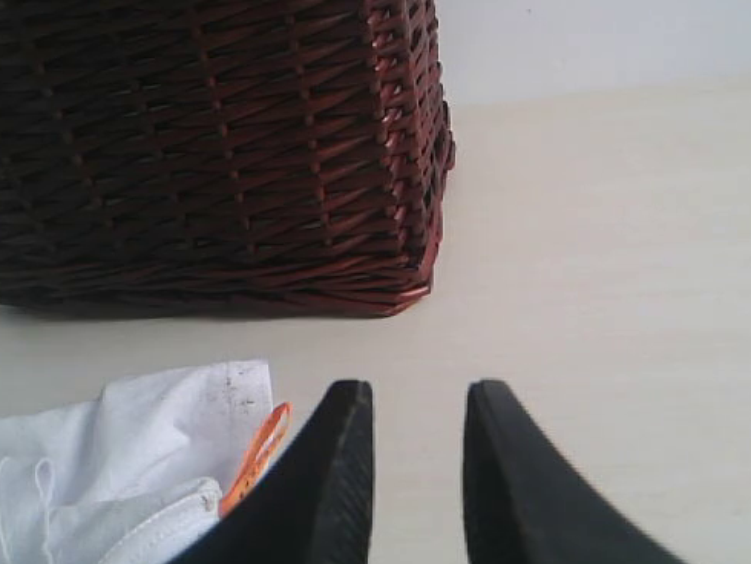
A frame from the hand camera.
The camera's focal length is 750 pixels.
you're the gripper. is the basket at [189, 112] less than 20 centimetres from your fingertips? No
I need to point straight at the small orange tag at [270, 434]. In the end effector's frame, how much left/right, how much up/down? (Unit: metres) It's 0.065 metres left and 0.133 metres down.
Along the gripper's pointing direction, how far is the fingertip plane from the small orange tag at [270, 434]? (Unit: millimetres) About 186 millimetres along the axis.
